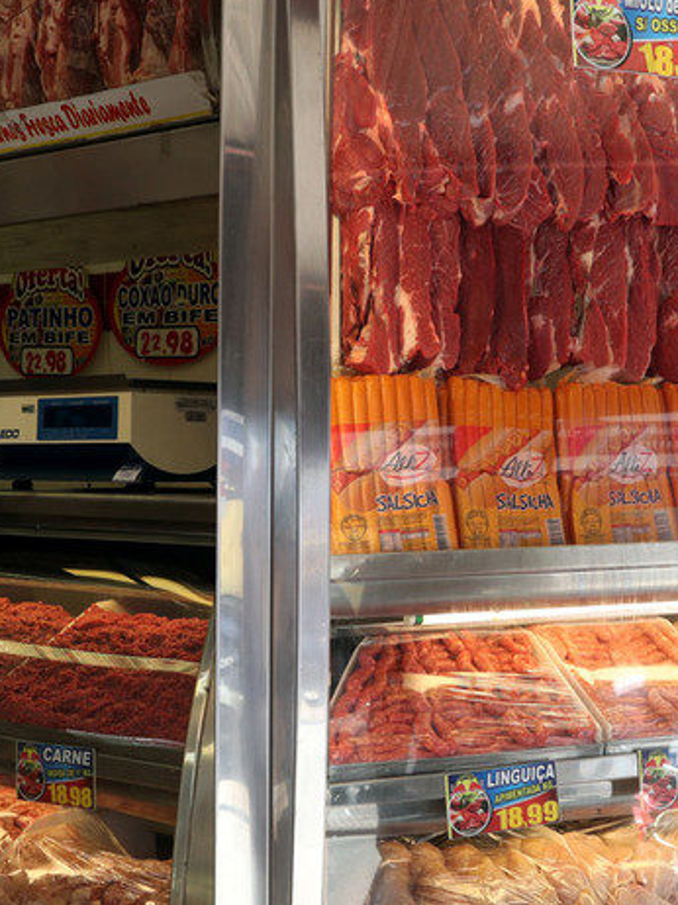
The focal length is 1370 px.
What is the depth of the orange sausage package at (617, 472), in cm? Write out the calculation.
Edge pixels: (614, 381), (614, 543)
Physical span ≈ 33.4 cm
Span in pixels = 543 - 381 = 162 px
Distance from the camera = focal length × physical span / span in pixels = 1370 × 33.4 / 162 = 282.5 cm
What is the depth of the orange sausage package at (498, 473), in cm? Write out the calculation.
Edge pixels: (494, 383), (505, 548)
Physical span ≈ 32.7 cm
Span in pixels = √((505 - 494)² + (548 - 383)²) = 165 px
Distance from the camera = focal length × physical span / span in pixels = 1370 × 32.7 / 165 = 271.5 cm
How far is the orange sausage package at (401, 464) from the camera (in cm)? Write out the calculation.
Edge pixels: (393, 375), (393, 552)
Physical span ≈ 33.1 cm
Span in pixels = 552 - 375 = 177 px
Distance from the camera = focal length × physical span / span in pixels = 1370 × 33.1 / 177 = 256.2 cm
